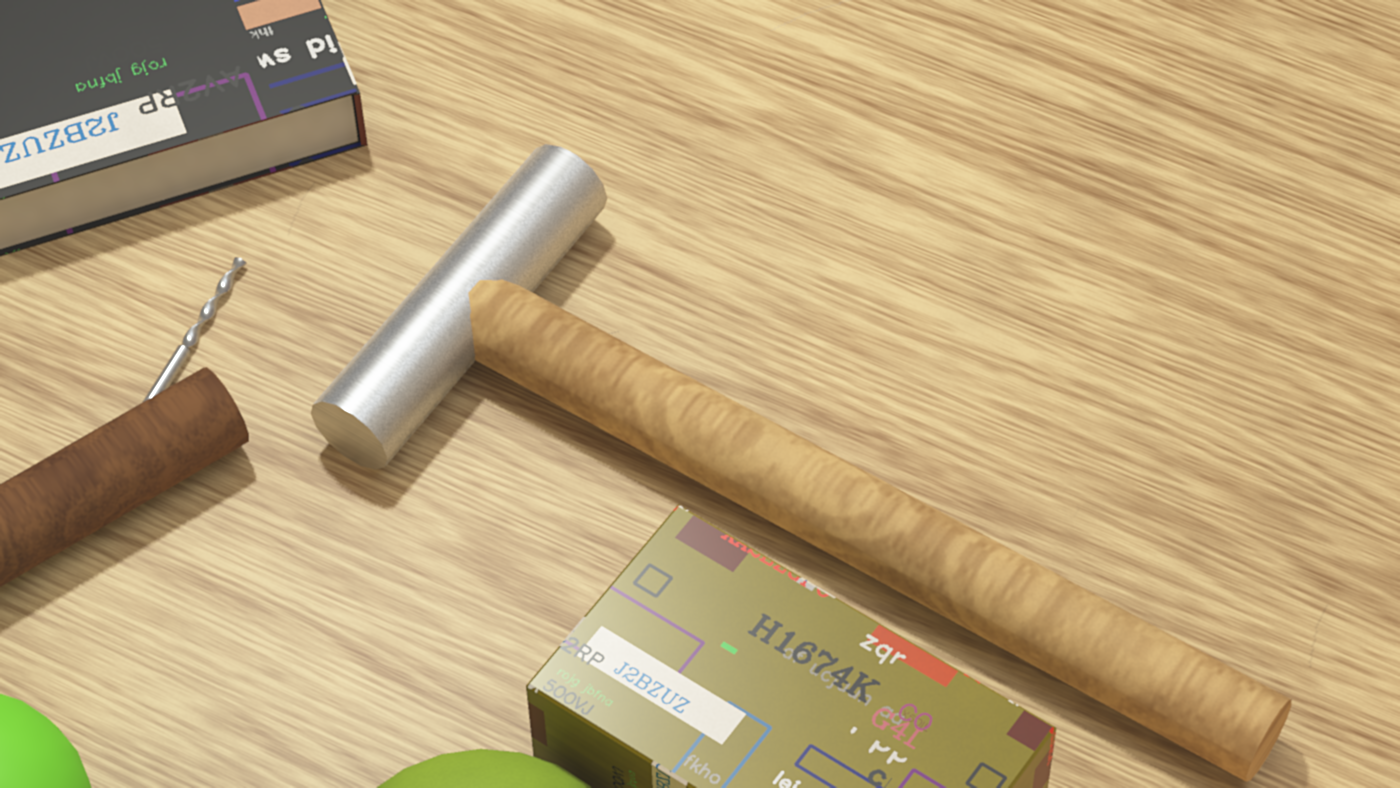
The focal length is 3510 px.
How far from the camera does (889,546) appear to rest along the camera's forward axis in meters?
0.959

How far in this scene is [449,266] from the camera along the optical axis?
101.1 cm

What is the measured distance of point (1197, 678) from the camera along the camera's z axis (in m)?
0.930

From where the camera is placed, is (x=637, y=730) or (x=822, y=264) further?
(x=822, y=264)

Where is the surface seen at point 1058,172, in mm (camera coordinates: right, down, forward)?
(108, -67, 1060)

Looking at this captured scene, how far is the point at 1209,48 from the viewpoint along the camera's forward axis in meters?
1.087

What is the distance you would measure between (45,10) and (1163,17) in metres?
0.344

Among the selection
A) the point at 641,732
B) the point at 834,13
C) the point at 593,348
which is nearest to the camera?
the point at 641,732

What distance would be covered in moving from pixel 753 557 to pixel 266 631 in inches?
6.14

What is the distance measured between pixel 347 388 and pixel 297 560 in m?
0.050

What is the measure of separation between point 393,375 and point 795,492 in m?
0.119

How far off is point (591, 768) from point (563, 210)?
7.99 inches

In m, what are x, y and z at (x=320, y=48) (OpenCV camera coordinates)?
(-0.114, -0.104, 1.057)

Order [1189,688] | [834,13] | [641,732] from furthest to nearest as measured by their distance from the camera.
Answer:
1. [834,13]
2. [1189,688]
3. [641,732]

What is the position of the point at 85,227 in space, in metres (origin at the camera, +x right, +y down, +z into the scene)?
(-0.184, -0.050, 1.051)

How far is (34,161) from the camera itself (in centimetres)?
103.4

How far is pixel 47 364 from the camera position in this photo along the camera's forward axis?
3.360 feet

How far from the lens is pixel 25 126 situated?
1.041m

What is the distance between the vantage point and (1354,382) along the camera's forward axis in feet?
3.329

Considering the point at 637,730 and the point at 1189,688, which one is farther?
the point at 1189,688

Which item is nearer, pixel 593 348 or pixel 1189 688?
pixel 1189 688

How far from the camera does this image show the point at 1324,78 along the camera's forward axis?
3.541 ft

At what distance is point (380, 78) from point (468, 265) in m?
0.101
